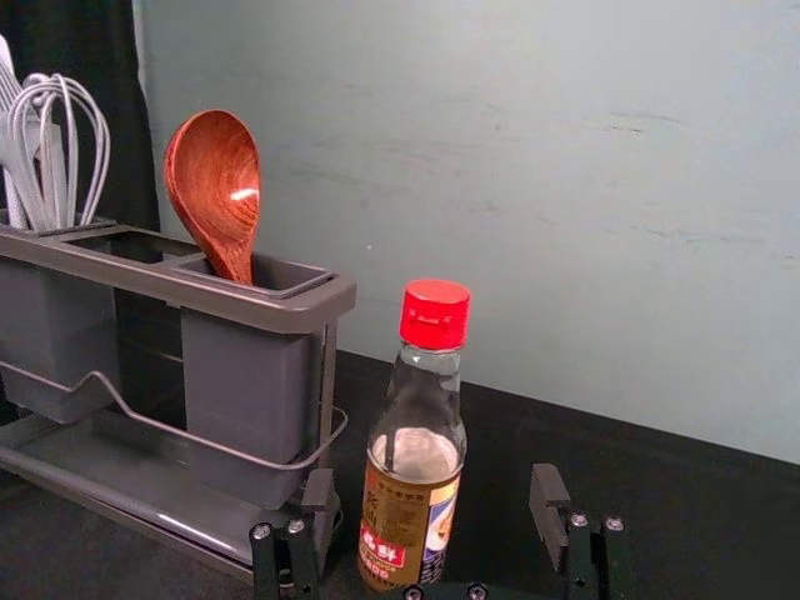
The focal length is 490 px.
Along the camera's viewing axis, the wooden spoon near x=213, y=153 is 25.0 cm out.
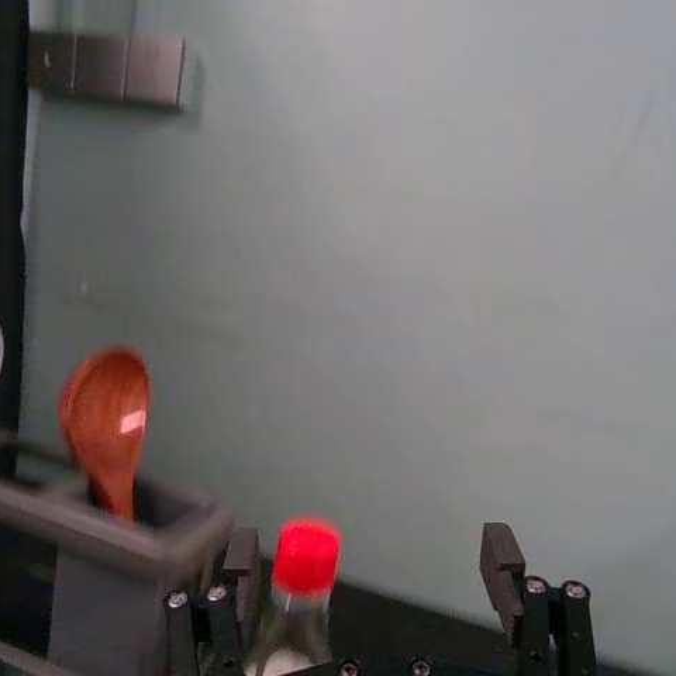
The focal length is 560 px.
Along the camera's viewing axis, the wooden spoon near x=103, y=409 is 30.1 cm out.
